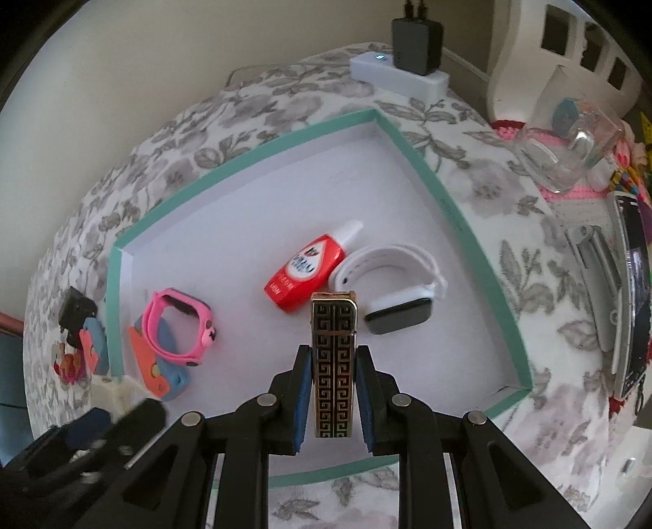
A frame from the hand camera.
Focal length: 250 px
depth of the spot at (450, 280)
14.4 centimeters.
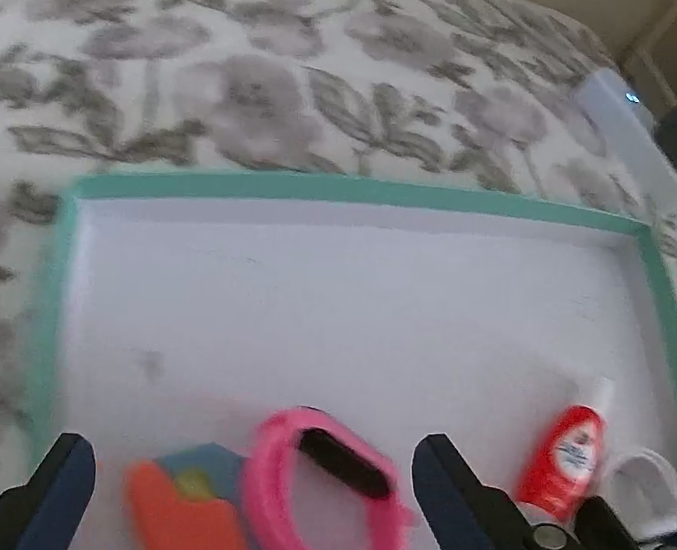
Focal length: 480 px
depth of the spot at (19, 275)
15.8 centimeters.
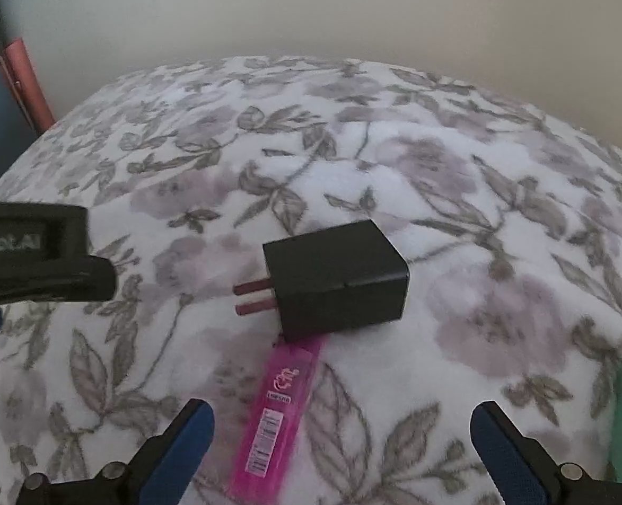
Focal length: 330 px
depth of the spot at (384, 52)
34.1 centimeters.
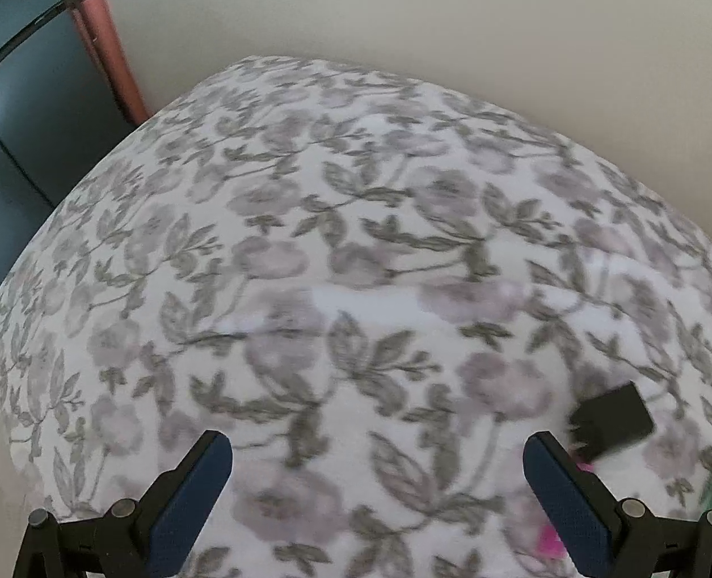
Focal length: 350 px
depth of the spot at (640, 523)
4.5 centimeters.
